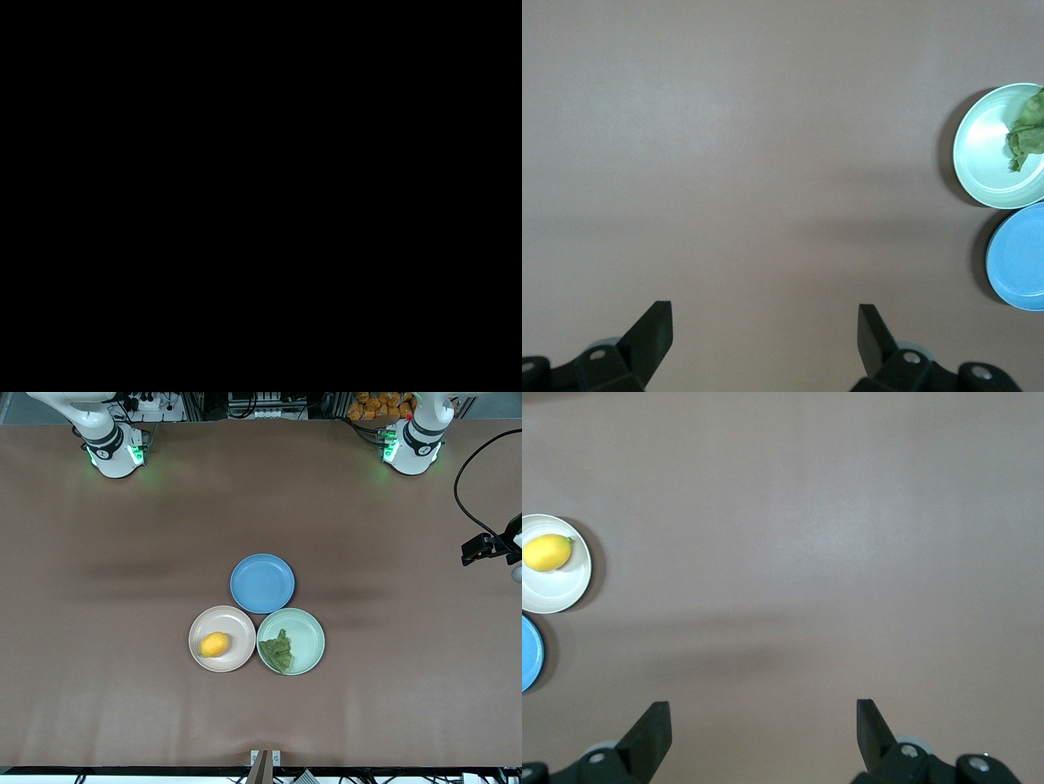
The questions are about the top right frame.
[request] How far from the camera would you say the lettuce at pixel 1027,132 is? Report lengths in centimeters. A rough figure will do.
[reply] around 50 cm
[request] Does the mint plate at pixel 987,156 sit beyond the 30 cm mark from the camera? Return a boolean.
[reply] true
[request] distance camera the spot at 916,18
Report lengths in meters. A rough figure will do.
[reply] around 0.49 m
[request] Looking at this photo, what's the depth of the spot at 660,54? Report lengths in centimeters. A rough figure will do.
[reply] around 49 cm
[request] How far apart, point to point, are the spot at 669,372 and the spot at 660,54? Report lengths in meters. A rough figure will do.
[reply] around 0.56 m
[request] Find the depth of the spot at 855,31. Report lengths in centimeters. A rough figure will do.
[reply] around 49 cm
